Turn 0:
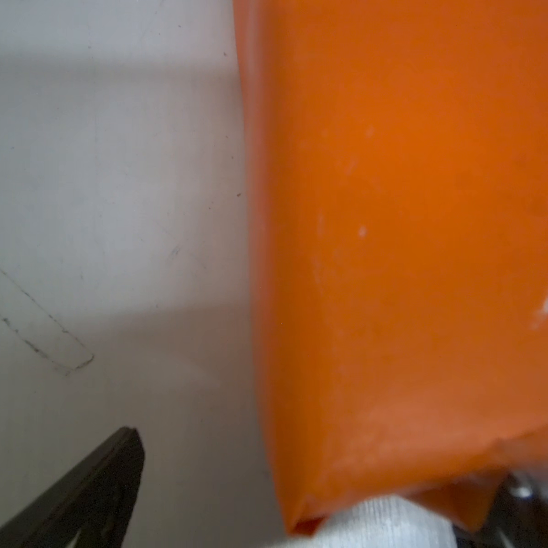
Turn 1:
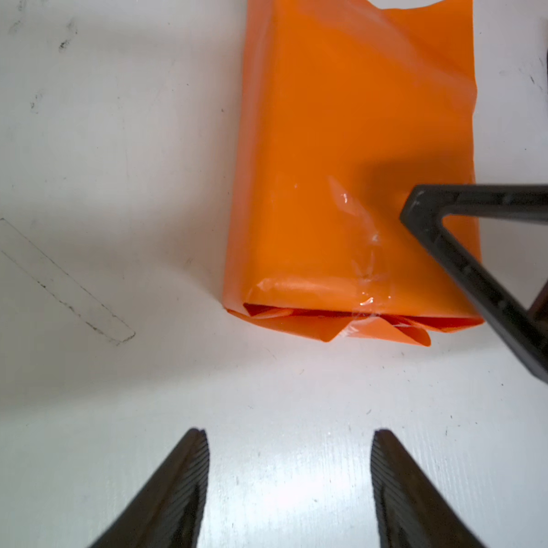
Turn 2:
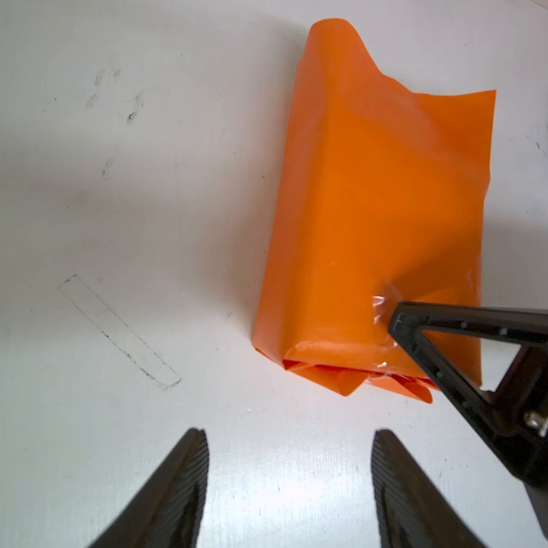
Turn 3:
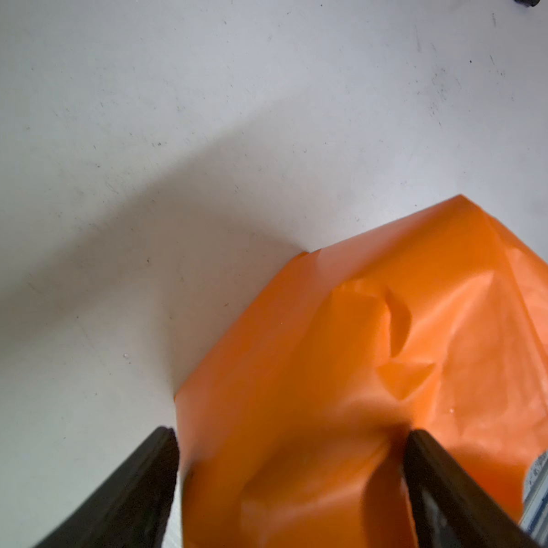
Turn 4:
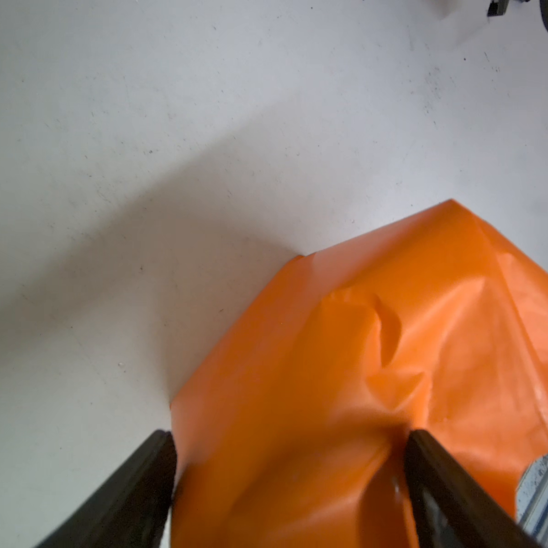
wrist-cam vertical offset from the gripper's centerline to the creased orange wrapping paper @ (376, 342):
Up 3.2 cm.
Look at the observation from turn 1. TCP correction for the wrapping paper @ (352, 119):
Right 3.4 cm and up 8.3 cm.
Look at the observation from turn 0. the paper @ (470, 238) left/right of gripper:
Right.
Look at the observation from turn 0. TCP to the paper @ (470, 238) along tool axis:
1.1 cm.
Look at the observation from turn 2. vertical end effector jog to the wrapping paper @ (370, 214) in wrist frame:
Up 3.0 cm.
